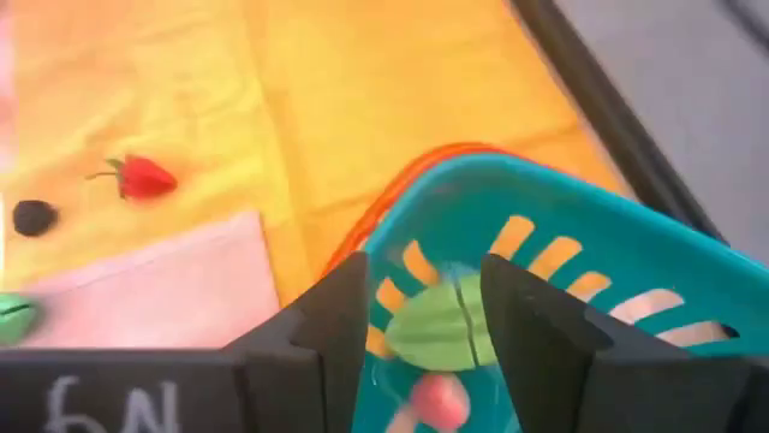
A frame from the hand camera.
how far do my fingers have to go to hit the small round red toy cherry seen at <439, 395>, each way
[cm]
Right: 2.2 centimeters / down: 11.5 centimeters / forward: 7.3 centimeters.
Looking at this frame, should the TCP go left to align with the dark berry? True or false?
True.
What forward distance along the gripper's axis separates the fingertips from the strawberry, in cm?
17.8 centimeters.
